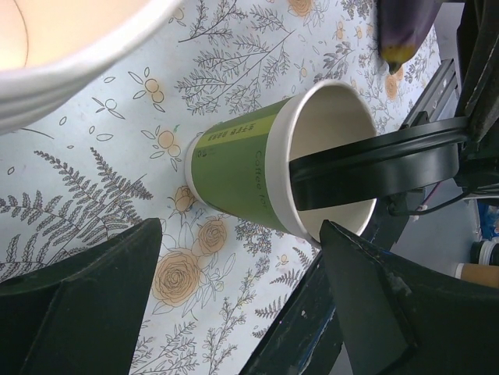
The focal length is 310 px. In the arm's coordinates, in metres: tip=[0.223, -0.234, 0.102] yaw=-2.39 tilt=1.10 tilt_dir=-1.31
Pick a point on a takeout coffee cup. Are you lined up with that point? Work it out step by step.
Takeout coffee cup: pixel (235, 169)
Going straight down, the gripper lands at: (159, 218)
Offset right in the picture ≈ 0.007 m
Offset up in the picture ≈ 0.029 m
Picture right, in the arm's axes = (cos(yaw), sin(yaw)) = (cos(-2.39), sin(-2.39)) = (-0.731, -0.683)
Picture up, in the arm's axes = (-sin(yaw), cos(yaw)) = (0.683, -0.731)
Move = offset right · picture right + offset up · picture up = 0.007 · (-0.731, -0.683) + 0.029 · (0.683, -0.731) = (0.015, -0.026) m
Goal = tip + move = (0.223, -0.234) + (0.015, -0.026) = (0.238, -0.260) m
Length of the move = √(0.015² + (-0.026)²) = 0.030 m
Lined up (within 0.02 m)? 0.030 ≥ 0.02, so no
